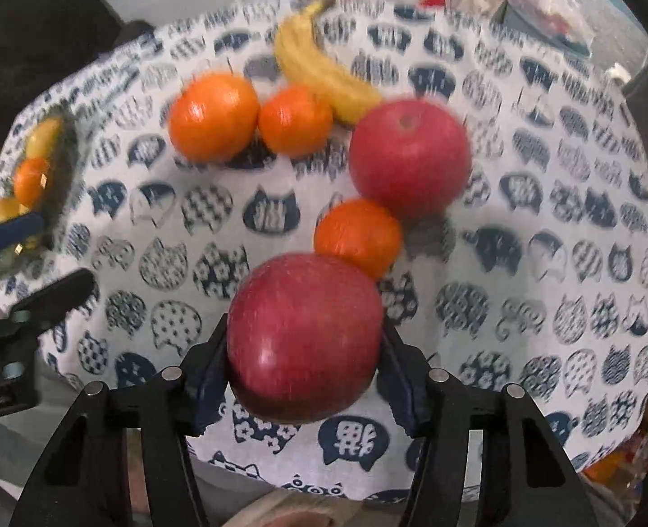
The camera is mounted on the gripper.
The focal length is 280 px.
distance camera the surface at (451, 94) Close to 17.8 cm.
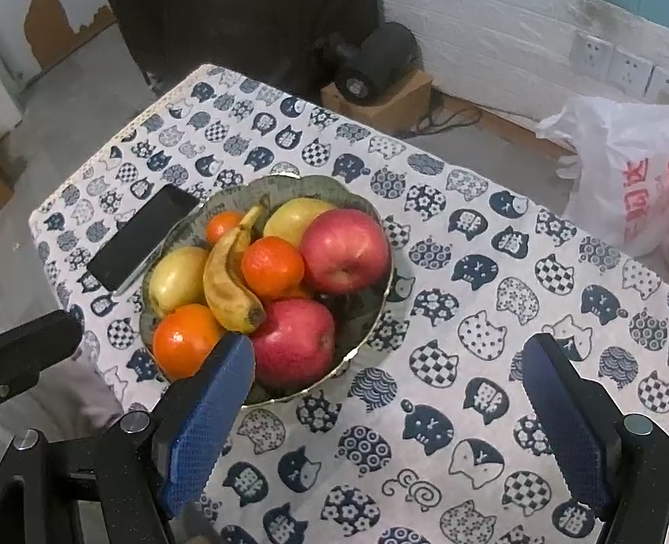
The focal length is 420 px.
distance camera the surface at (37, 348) Close to 10.9 cm.
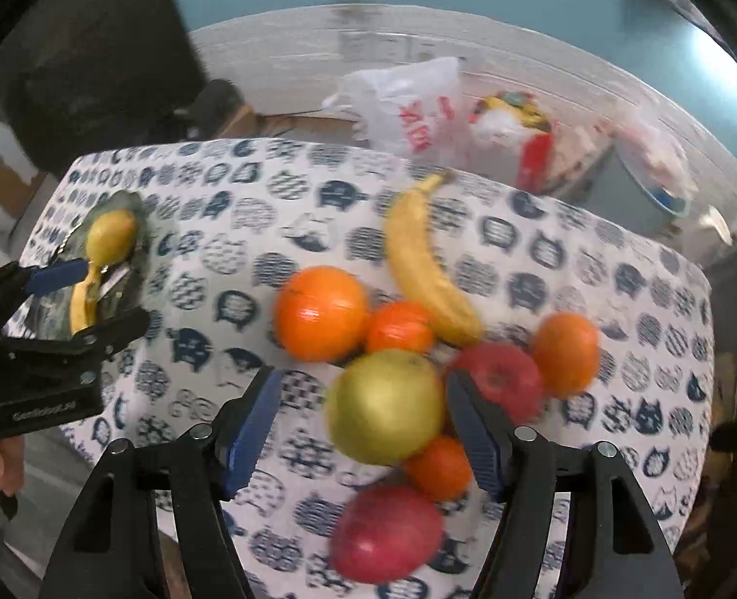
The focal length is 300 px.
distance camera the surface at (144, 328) Close to 13.9 cm.
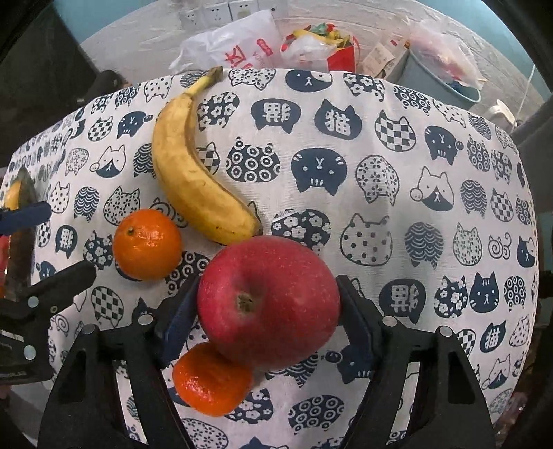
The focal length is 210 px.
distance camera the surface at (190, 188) Close to 12.2 cm.
